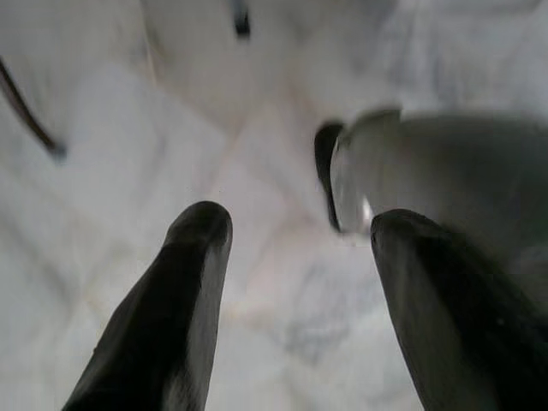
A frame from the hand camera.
**Question:** What depth would a depth sensor at the camera report for the spot at pixel (x=231, y=119)?
(a) 47.1 in
(b) 67.2 in
(c) 33.0 in
(d) 23.1 in
**Answer:** (d)

**Question:** How far off is the spot at pixel (x=216, y=28) from whoever took this picture?
(a) 45.8 in
(b) 95.9 in
(c) 21.9 in
(d) 200.7 in
**Answer:** (c)

**Question:** What's the distance to the spot at pixel (x=76, y=212) from the camera position?
(a) 165.5 in
(b) 46.7 in
(c) 24.8 in
(d) 88.0 in
**Answer:** (c)

**Question:** How far back from the lens is the spot at pixel (x=236, y=199)?
(a) 24.2 in
(b) 45.7 in
(c) 12.9 in
(d) 6.8 in
**Answer:** (a)

**Question:** Give me the direct distance from the spot at pixel (x=287, y=142) to the spot at pixel (x=39, y=156).
(a) 7.9 in
(b) 17.2 in
**Answer:** (b)

**Question:** What is the direct line distance between the spot at pixel (x=216, y=28) and the spot at pixel (x=145, y=31)?
(a) 4.6 in
(b) 2.7 in
**Answer:** (a)

**Question:** The spot at pixel (x=231, y=119) and the spot at pixel (x=236, y=199): distance?
(a) 5.4 in
(b) 9.8 in
**Answer:** (a)

**Question:** does the spot at pixel (x=287, y=142) exceed 30 in in distance from the camera
(a) Yes
(b) No
**Answer:** (b)

